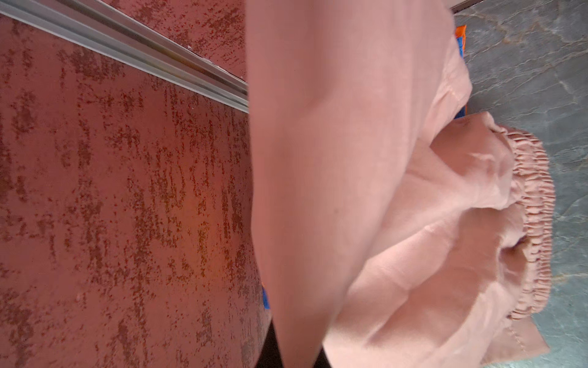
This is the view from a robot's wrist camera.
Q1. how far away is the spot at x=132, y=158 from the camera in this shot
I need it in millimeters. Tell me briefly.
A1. 242 millimetres, roughly.

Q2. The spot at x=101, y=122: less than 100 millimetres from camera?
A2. No

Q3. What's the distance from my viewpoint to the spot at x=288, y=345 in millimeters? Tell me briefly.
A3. 64 millimetres from the camera.

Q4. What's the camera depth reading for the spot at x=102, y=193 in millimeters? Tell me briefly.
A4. Looks like 214 millimetres.

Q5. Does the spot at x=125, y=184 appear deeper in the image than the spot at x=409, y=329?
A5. Yes

